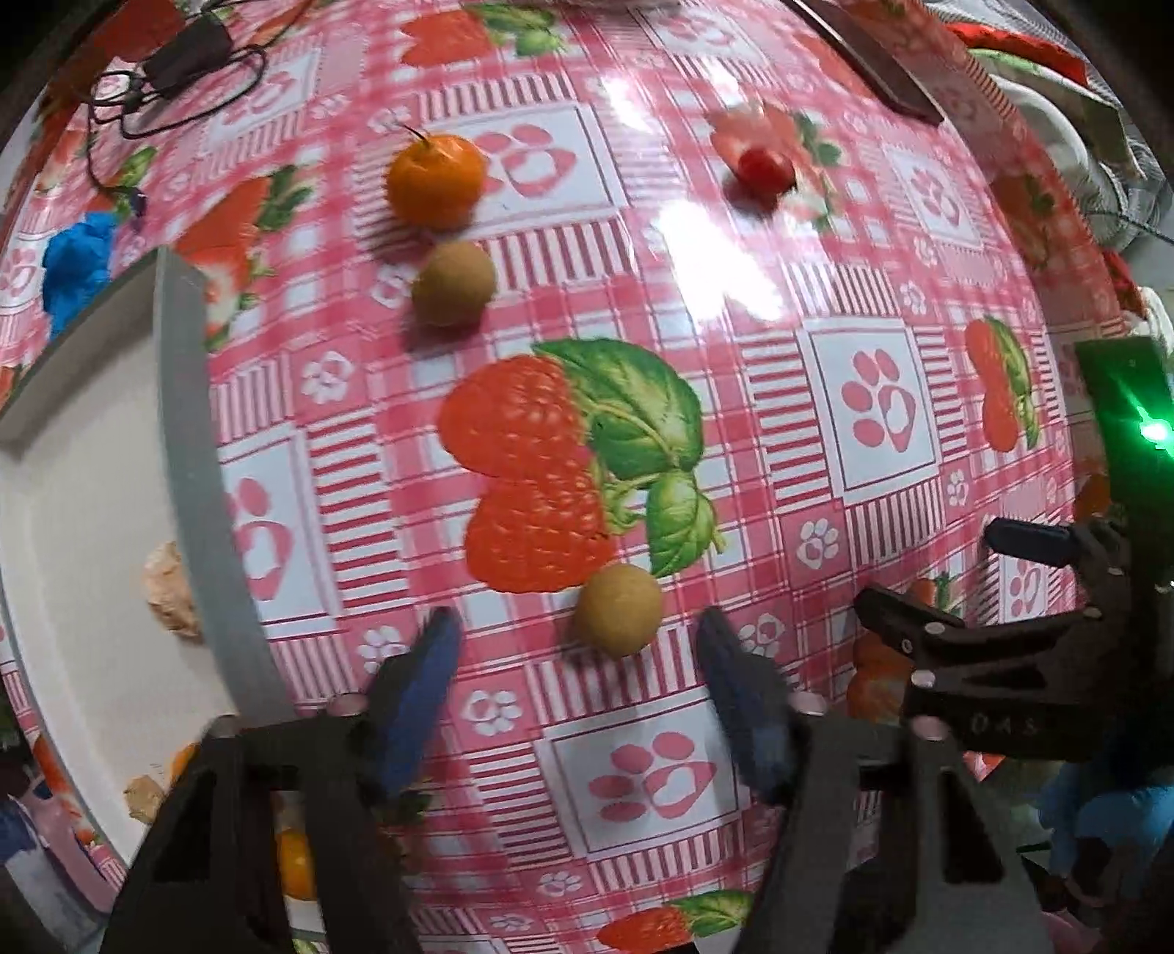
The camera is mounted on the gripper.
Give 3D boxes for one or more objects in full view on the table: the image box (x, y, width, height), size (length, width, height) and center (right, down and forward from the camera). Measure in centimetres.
1. brown round fruit: [412, 241, 85, 87]; [2.5, 2.2, 2.2]; [-3.9, -5.6, 12.7] cm

